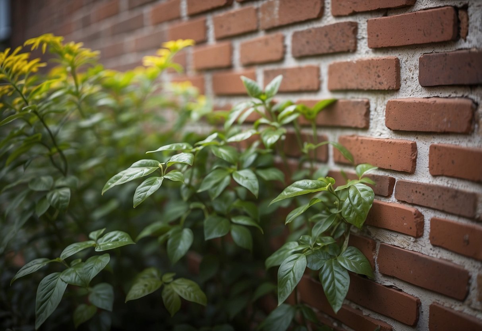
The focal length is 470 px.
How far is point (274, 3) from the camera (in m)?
1.062
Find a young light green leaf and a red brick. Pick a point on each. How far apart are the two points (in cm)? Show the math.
Young light green leaf: pixel (334, 283), depth: about 79.3 cm
Red brick: pixel (423, 271), depth: about 82.0 cm
Gap across the image: about 16.2 cm
Depth gap = 82.0 - 79.3 = 2.7 cm
Total distance = sqrt(gap across the image^2 + depth gap^2) = sqrt(16.2^2 + 2.7^2) = 16.4 cm
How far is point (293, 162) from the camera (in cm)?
110.0
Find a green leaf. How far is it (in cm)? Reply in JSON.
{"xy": [301, 189], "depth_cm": 82.9}
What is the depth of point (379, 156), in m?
0.900
